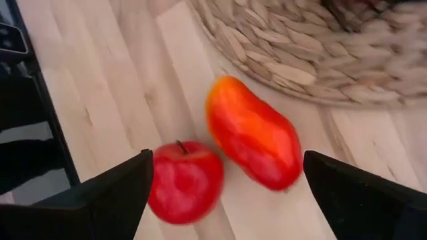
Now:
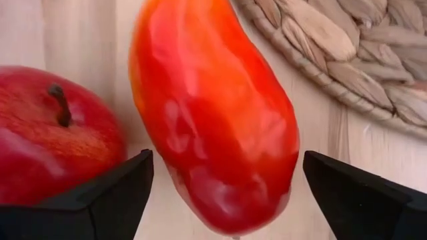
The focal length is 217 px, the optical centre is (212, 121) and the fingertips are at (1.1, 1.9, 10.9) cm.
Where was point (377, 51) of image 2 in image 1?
[328, 73]
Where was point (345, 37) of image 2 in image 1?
[307, 74]
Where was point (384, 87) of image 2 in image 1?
[340, 89]
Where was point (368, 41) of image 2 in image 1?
[321, 69]
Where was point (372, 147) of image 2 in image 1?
[350, 122]
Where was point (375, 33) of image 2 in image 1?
[323, 65]
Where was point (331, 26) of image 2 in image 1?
[297, 71]
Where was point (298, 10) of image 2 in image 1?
[278, 69]
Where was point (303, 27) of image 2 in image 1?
[283, 76]
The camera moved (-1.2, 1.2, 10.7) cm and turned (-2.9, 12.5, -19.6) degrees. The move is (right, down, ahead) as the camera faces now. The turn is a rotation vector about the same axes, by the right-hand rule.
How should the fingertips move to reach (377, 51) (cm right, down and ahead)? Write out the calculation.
In image 1: (328, 73)
Lens distortion: small
Without the rotation = (328, 73) rotated by (2.9, -12.5, 19.6) degrees = (284, 97)
Disparity in x = 284 - 377 = -93 px
Pixels from centre = 284 - 212 = 72 px
Depth = (focal length * move right - pixels from centre * move ahead) / disparity = (217 * (-1.2) - 72 * 10.7) / (-93) = (-260.4 - 770.4) / (-93) = -1030.8 / (-93) = 11.1 cm
Right of the camera: about 8.6 cm
Down from the camera: about -3.6 cm
Offset = (right, down, depth) - fingertips = (8.6, -3.6, 11.1) - (1.1, 1.9, 10.9) = (7.5, -5.5, 0.2) cm
Is that point where the fingertips would close? no
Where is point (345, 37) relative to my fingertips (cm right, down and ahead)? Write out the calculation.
In image 1: (307, 74)
Lens distortion: small
Without the rotation = (307, 74) rotated by (2.9, -12.5, 19.6) degrees = (267, 91)
Disparity in x = 267 - 345 = -78 px
Pixels from centre = 267 - 212 = 55 px
Depth = (focal length * move right - pixels from centre * move ahead) / disparity = (217 * (-1.2) - 55 * 10.7) / (-78) = (-260.4 - 588.5) / (-78) = -848.9 / (-78) = 10.9 cm
Right of the camera = (x - centre x) * depth / focal length = (345 - 212) * 10.9 / 217 = 6.7 cm
Down from the camera = (y - centre y) * depth / focal length = (37 - 121) * 10.9 / 217 = -4.2 cm
Offset = (right, down, depth) - fingertips = (6.7, -4.2, 10.9) - (1.1, 1.9, 10.9) = (5.6, -6.1, 0.0) cm
Is that point where the fingertips would close? no
